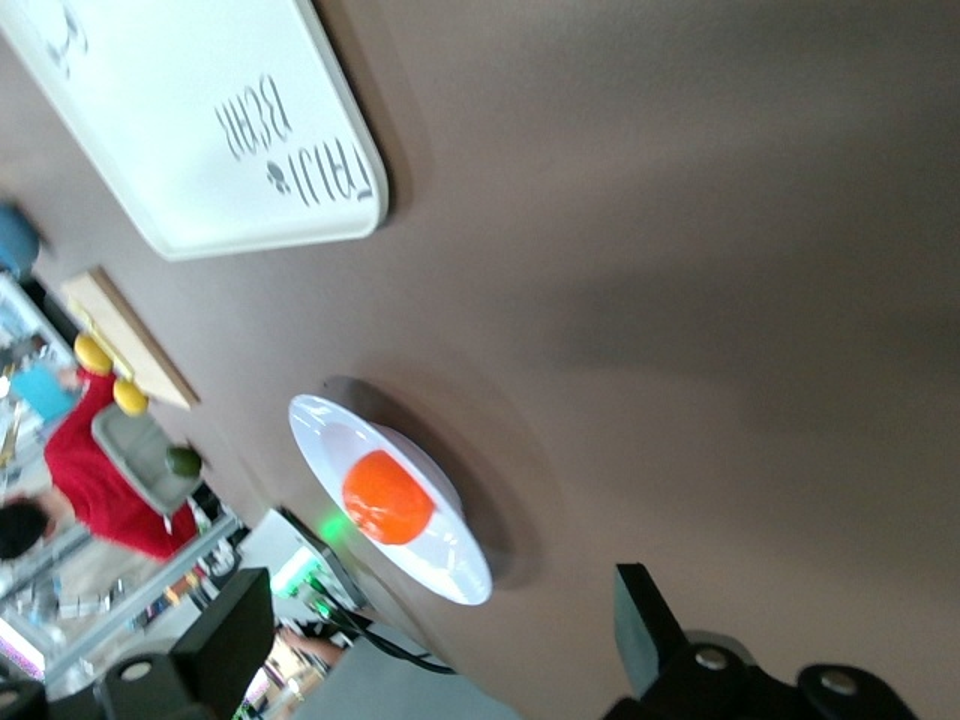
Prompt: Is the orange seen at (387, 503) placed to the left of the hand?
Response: Yes.

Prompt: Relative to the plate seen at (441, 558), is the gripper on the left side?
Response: No.

